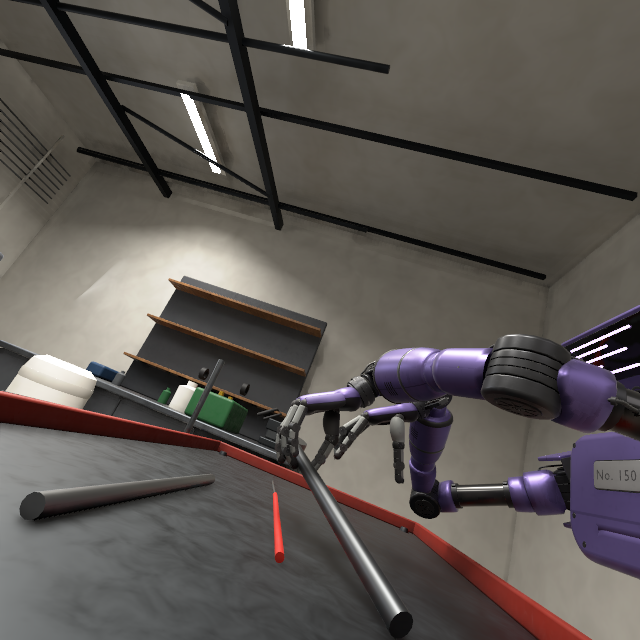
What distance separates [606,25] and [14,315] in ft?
26.018

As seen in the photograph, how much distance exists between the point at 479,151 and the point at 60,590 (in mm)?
4557

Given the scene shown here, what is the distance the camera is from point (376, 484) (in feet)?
14.535

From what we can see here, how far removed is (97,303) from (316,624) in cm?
634.1

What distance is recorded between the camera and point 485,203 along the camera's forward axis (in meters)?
4.418

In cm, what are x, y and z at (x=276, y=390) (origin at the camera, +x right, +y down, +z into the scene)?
(-58.6, 94.9, 468.5)

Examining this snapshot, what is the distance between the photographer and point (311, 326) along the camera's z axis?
472.4cm

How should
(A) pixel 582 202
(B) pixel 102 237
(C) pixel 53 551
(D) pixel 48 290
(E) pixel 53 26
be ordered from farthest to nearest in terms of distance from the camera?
1. (B) pixel 102 237
2. (D) pixel 48 290
3. (E) pixel 53 26
4. (A) pixel 582 202
5. (C) pixel 53 551

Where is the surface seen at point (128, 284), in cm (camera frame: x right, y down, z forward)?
(-314.7, -58.3, 572.0)

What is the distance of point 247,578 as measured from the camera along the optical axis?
45.6 centimetres

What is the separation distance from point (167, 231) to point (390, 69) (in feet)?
14.465

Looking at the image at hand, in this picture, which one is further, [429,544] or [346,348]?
[346,348]

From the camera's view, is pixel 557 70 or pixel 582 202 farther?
pixel 582 202

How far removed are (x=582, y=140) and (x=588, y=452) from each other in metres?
3.643

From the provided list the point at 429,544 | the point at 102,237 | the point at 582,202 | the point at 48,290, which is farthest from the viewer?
the point at 102,237

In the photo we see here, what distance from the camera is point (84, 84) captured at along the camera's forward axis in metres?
5.087

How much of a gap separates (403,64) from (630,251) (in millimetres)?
3084

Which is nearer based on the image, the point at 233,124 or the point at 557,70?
the point at 557,70

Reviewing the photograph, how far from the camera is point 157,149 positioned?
5823mm

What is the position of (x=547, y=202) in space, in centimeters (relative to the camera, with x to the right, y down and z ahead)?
(267.4, -138.1, 409.0)

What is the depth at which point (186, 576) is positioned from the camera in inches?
15.57

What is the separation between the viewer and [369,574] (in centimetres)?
52.5

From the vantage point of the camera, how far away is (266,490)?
1310 mm
